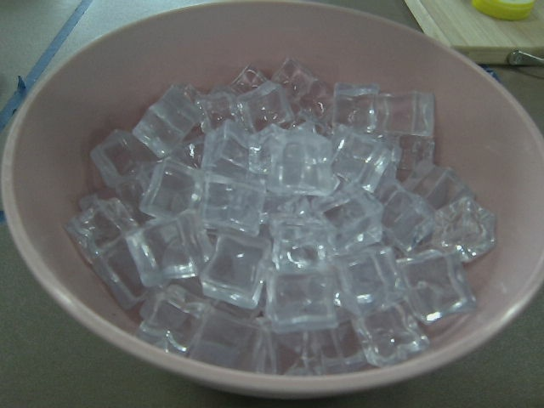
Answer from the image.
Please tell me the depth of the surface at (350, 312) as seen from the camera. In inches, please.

5.9 inches

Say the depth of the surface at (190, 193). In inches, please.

7.2 inches

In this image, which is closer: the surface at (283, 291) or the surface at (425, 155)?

the surface at (283, 291)

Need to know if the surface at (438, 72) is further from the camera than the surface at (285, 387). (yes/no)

yes

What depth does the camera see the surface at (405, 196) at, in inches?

7.3 inches

